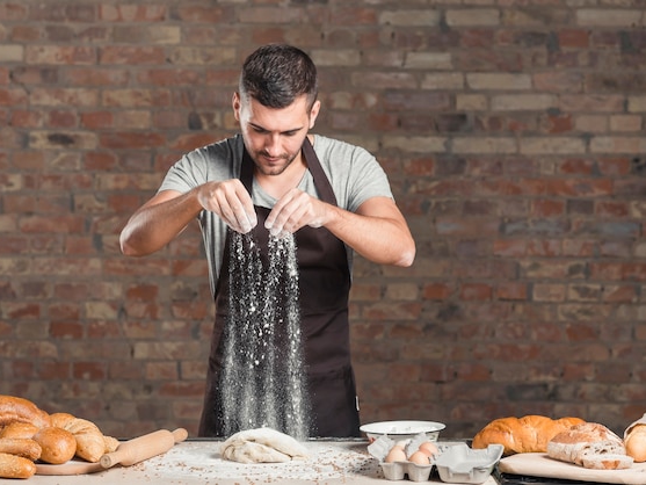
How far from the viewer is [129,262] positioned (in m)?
4.31

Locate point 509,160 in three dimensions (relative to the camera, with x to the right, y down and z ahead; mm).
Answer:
(741, -324, 4279)

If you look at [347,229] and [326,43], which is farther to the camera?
[326,43]

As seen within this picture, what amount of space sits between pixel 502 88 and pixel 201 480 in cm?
258

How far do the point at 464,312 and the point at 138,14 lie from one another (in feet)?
5.77

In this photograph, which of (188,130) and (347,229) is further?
(188,130)

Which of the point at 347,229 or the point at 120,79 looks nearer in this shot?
the point at 347,229

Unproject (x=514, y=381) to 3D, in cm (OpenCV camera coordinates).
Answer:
(77, 56, 433)

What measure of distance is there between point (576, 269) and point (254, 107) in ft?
6.48

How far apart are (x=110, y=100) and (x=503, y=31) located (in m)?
1.58

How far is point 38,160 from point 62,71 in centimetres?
37

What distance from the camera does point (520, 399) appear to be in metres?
4.33

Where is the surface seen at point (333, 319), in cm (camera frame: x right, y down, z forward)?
(3, 22, 310)

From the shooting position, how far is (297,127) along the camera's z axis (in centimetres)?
281

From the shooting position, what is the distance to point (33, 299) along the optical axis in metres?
4.32

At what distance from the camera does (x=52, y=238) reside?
4303mm

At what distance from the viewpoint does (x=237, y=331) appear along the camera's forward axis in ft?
9.86

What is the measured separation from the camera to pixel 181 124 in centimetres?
428

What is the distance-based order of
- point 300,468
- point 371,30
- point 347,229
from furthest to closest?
1. point 371,30
2. point 347,229
3. point 300,468

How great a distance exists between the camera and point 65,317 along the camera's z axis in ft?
14.2

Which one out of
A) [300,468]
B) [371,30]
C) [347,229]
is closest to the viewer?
[300,468]

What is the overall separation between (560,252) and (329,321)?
1535 millimetres

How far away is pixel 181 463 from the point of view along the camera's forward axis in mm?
2289
